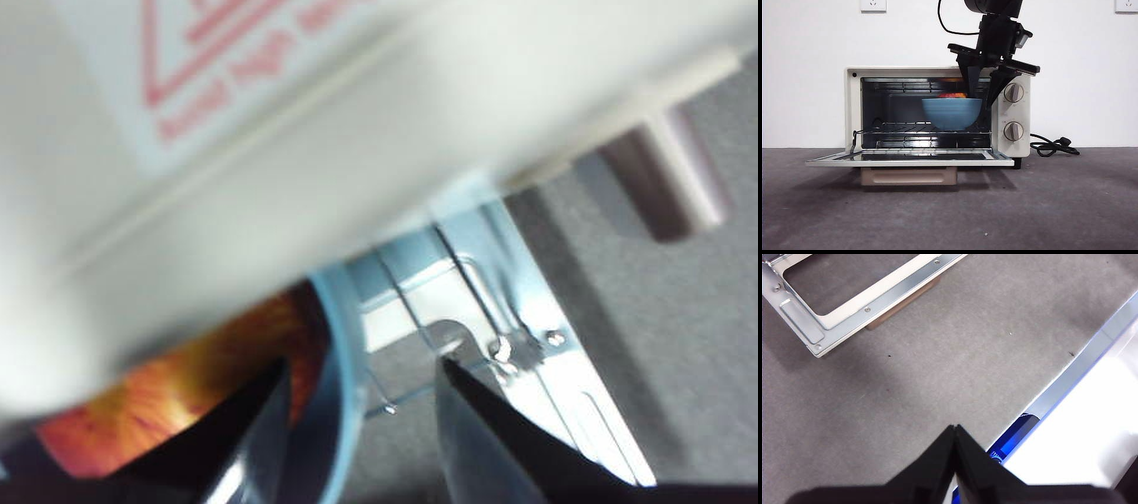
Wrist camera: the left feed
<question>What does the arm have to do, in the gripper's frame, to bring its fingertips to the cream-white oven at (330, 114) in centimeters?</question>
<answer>Left 0.3 cm, up 6.7 cm and back 7.0 cm.</answer>
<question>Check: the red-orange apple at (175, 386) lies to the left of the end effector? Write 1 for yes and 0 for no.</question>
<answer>1</answer>
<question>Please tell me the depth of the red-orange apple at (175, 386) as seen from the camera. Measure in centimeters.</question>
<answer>Approximately 12.2 cm.</answer>
